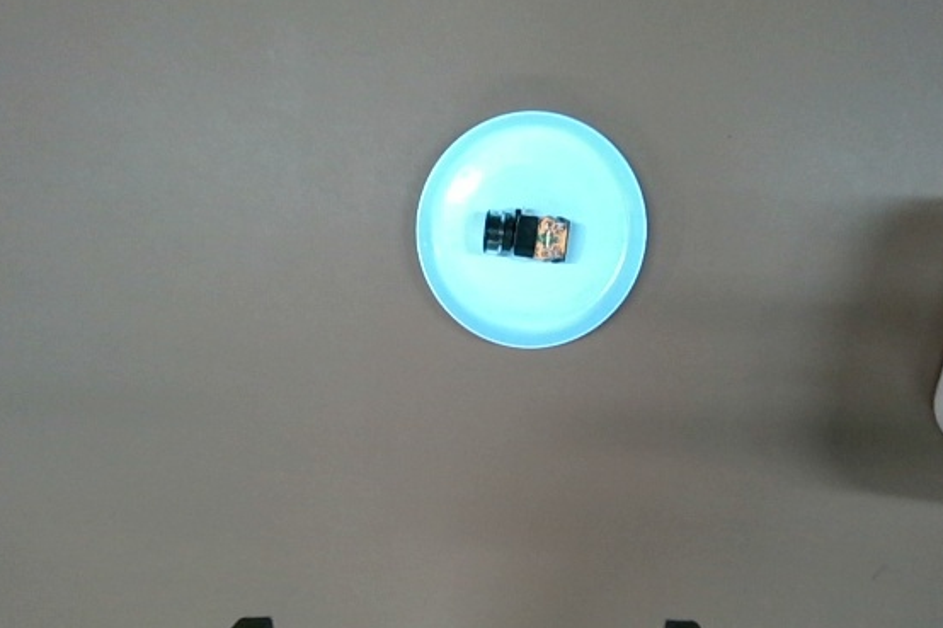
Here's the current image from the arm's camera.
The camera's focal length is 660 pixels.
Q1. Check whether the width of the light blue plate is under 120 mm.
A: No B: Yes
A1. A

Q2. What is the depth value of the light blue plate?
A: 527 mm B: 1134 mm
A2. A

